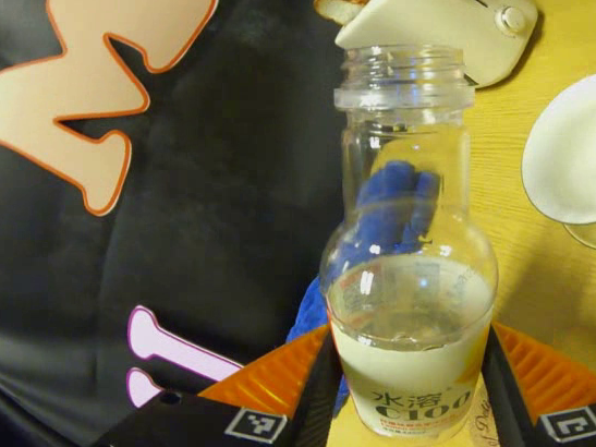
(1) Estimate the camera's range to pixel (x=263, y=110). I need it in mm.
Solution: 473 mm
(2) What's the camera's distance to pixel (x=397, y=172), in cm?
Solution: 8.7 cm
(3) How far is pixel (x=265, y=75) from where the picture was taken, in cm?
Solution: 45.8 cm
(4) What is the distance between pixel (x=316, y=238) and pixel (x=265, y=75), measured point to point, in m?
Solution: 0.285 m
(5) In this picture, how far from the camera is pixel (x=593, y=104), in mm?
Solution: 121 mm
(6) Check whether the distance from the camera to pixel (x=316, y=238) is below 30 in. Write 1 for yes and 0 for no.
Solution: 1
